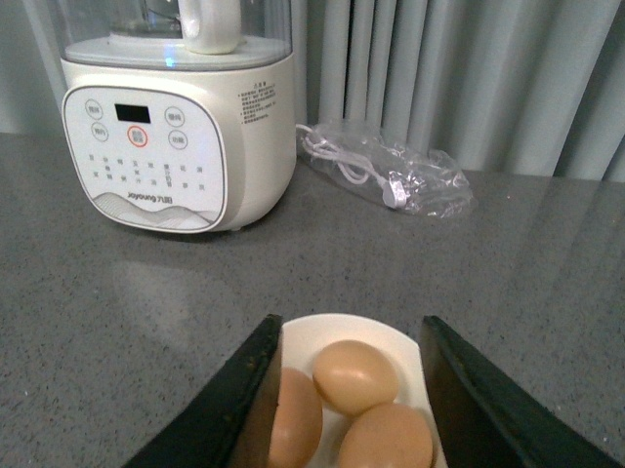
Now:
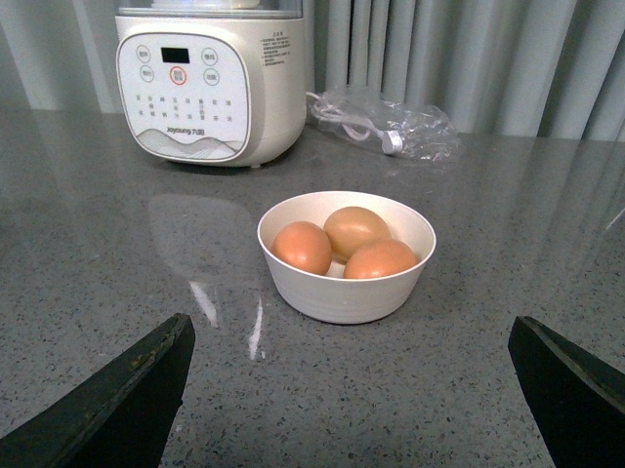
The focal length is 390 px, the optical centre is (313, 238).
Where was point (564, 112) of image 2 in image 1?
[585, 150]
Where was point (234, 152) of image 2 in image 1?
[209, 223]
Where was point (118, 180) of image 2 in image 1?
[71, 251]
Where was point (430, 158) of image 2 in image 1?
[437, 214]
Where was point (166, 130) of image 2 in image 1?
[127, 195]
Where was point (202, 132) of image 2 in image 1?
[170, 200]
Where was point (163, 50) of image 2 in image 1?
[118, 106]
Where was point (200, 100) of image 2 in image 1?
[166, 166]
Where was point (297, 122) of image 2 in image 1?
[284, 178]
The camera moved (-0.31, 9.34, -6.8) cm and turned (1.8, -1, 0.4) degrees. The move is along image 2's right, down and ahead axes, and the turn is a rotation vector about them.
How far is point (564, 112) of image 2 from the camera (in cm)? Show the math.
In image 1: (585, 150)
Lens distortion: small
Without the rotation = (585, 150) rotated by (-1.8, 1, -0.4) degrees = (593, 160)
Shift in y = 160 - 112 = 48 px
Pixels from centre = 160 - 238 = -78 px
Depth = (focal length · move down - pixels from centre · move ahead) / shift = (390 · 9.34 - (-78) · (-6.8)) / 48 = (3642.6 - 530.4) / 48 = 3112.2 / 48 = 64.8 cm
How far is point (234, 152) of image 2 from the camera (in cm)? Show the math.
In image 1: (209, 223)
Lens distortion: small
Without the rotation = (209, 223) rotated by (-1.8, 1, -0.4) degrees = (216, 236)
Shift in y = 236 - 152 = 84 px
Pixels from centre = 236 - 238 = -2 px
Depth = (focal length · move down - pixels from centre · move ahead) / shift = (390 · 9.34 - (-2) · (-6.8)) / 84 = (3642.6 - 13.6) / 84 = 3629 / 84 = 43.2 cm
